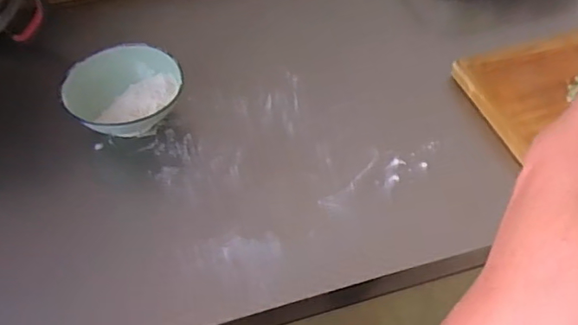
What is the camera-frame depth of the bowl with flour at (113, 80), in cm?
75.0
